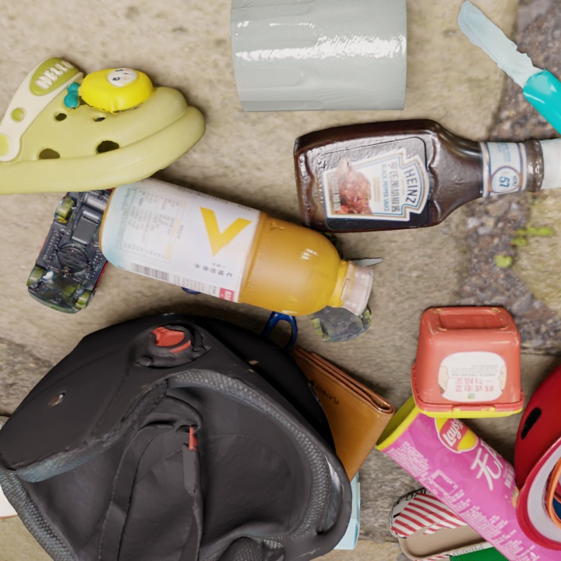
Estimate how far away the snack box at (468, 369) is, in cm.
60.3
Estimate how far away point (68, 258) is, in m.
0.537
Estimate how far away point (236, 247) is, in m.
0.475
